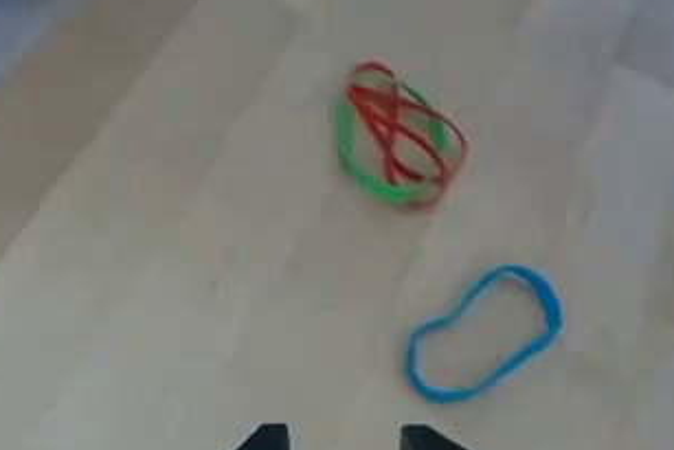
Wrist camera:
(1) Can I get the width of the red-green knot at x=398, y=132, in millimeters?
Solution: 60
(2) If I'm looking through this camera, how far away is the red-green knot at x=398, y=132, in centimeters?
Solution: 31.1
